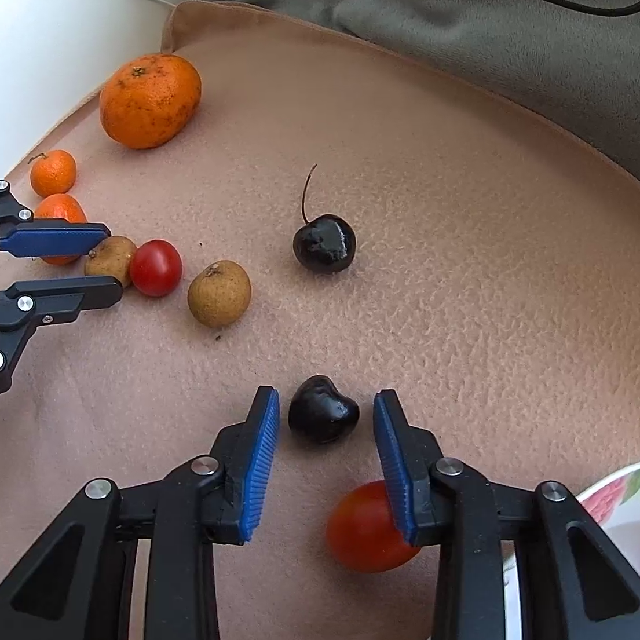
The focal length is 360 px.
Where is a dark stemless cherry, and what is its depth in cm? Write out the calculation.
Position in the image: (324, 418)
Opposite edges: (296, 391), (344, 435)
Apparent span = sqrt((344 - 296)^2 + (435 - 391)^2) = 65 px
True span ≈ 2.2 cm
Depth = focal length * true span / apparent span = 360 * 2.2 / 65 = 12.2 cm
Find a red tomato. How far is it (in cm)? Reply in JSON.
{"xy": [366, 528], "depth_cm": 8.9}
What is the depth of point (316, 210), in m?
0.163
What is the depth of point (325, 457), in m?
0.121
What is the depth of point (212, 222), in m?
0.168
